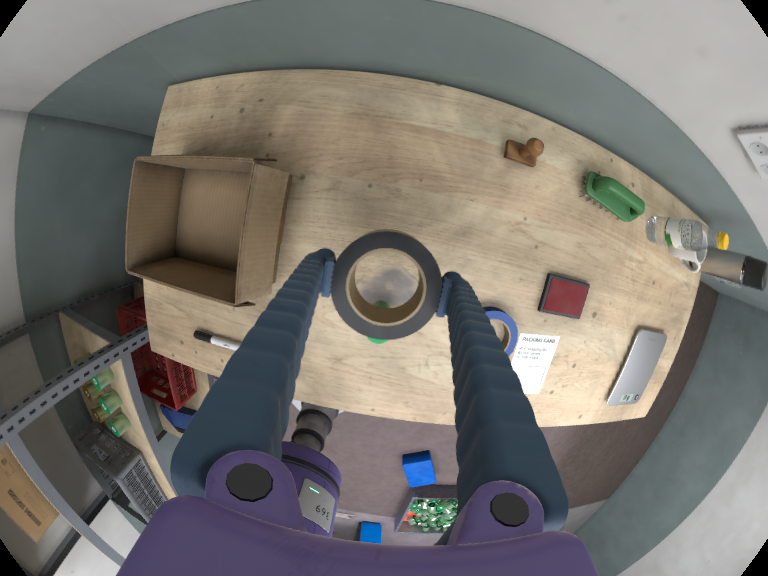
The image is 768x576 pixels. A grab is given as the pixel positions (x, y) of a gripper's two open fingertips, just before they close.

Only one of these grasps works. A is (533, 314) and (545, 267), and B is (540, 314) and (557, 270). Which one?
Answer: B

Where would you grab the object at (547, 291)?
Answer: [[556, 318], [569, 274]]

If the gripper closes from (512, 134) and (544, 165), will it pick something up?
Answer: Yes

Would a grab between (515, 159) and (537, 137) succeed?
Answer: Yes

